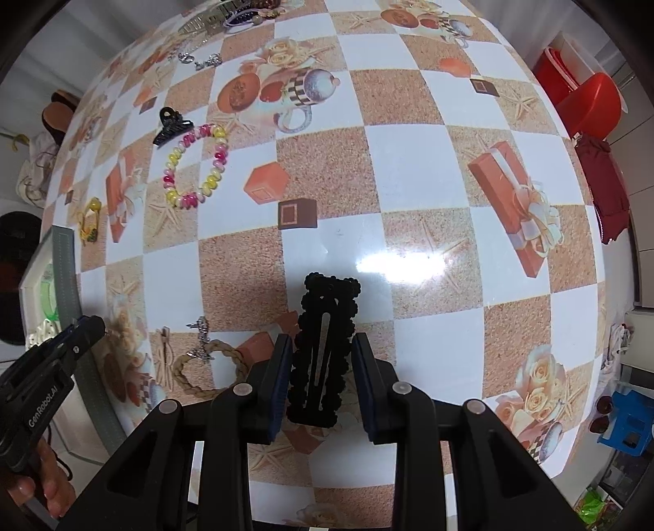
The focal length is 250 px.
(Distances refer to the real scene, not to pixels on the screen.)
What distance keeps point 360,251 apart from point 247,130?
12.9 centimetres

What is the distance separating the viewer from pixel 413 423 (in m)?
0.060

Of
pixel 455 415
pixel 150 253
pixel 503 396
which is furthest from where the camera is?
pixel 150 253

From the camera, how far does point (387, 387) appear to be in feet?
0.267

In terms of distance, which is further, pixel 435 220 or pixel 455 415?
pixel 435 220

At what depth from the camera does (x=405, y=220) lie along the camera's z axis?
0.148 m

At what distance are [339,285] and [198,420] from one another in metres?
0.087

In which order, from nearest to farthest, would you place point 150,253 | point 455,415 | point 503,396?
point 455,415 < point 503,396 < point 150,253

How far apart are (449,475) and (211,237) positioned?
0.255 m

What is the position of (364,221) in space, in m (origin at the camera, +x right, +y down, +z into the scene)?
(0.027, -0.036, 0.152)

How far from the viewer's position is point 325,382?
119mm

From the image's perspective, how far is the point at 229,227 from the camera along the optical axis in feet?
0.538

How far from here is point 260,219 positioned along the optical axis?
6.34 inches

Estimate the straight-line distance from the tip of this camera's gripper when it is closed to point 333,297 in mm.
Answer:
29

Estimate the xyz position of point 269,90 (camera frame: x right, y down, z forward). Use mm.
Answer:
(-43, -158, 165)

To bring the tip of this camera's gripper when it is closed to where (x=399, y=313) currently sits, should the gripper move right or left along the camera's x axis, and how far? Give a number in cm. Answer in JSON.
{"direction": "right", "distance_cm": 4.7}

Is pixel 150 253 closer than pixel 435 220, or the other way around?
pixel 435 220

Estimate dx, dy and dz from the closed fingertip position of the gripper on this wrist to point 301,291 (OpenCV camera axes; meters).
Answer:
(-0.013, -0.029, 0.026)

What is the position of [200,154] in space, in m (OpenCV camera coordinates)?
(-0.098, -0.102, 0.171)

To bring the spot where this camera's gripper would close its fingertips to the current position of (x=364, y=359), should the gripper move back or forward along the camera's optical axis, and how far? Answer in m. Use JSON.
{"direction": "back", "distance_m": 0.031}

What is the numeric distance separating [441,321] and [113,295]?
10.87 inches

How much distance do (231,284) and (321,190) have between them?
87mm

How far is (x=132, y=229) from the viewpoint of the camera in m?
0.179

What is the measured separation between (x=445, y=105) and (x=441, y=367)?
0.193 m

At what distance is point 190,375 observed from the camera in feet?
0.543

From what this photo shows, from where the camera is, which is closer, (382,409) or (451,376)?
(382,409)

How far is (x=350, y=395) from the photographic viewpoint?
0.487 ft
